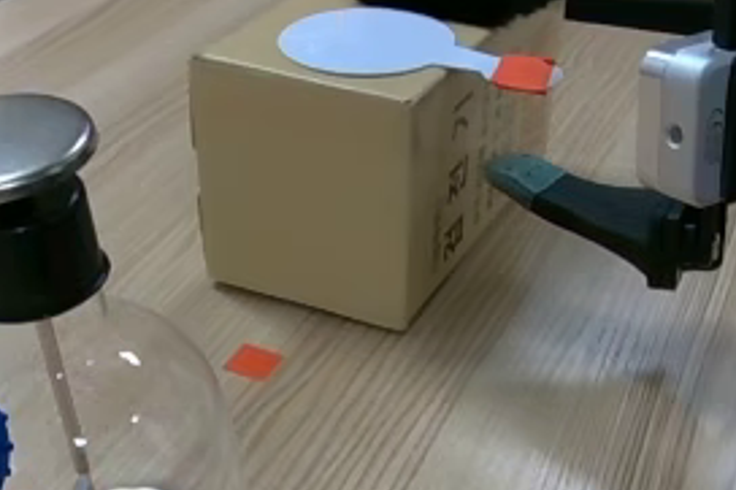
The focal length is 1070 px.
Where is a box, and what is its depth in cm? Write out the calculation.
Location: (345, 196)
Edges: (238, 30), (451, 269)
Size in pixels = √((451 - 238)² + (269 - 30)²) = 320 px
Physical size ≈ 13.2 cm
Distance from the camera = focal length · physical size / size in pixels = 1070 · 13.2 / 320 = 44.1 cm
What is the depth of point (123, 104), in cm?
62.7
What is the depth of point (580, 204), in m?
0.373
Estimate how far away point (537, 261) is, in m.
0.485
